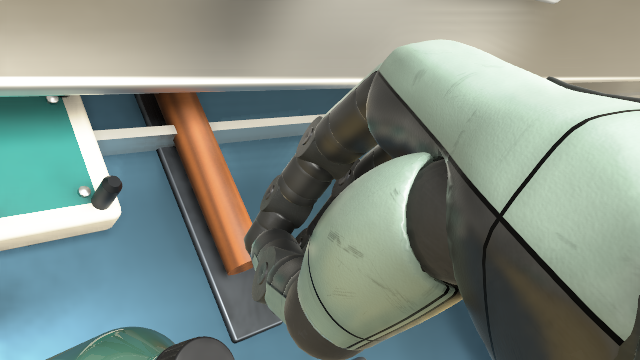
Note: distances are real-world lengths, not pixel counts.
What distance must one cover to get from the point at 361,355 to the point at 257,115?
11.77 inches

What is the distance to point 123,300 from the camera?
17.72 inches

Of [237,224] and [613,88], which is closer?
[237,224]

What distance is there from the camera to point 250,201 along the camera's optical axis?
579mm

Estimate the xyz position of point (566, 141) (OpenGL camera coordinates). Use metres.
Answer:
(0.032, 0.005, -0.070)

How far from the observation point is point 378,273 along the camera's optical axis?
95 millimetres

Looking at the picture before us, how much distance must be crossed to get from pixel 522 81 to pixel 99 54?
1.244ft

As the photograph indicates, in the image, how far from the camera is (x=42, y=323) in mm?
407

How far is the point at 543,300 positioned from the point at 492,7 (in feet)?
3.214

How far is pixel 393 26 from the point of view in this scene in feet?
2.296

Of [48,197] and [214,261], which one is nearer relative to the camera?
[48,197]

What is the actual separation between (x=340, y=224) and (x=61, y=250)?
0.405 metres

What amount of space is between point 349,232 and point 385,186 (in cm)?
1.1

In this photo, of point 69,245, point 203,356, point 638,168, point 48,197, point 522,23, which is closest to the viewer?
point 638,168

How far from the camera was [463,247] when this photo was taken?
0.077 meters

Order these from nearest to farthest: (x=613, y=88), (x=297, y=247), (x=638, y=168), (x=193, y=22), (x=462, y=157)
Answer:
1. (x=638, y=168)
2. (x=462, y=157)
3. (x=297, y=247)
4. (x=193, y=22)
5. (x=613, y=88)

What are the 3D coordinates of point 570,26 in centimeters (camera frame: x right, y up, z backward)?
(54.4, 33.3, -117.3)

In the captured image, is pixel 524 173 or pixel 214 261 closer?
pixel 524 173

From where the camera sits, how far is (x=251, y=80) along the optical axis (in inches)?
19.41

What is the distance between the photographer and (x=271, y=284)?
14.7 cm

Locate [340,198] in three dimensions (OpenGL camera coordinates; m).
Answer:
(0.004, -0.004, -0.105)

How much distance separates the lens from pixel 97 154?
0.462 m

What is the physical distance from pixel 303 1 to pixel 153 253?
319mm
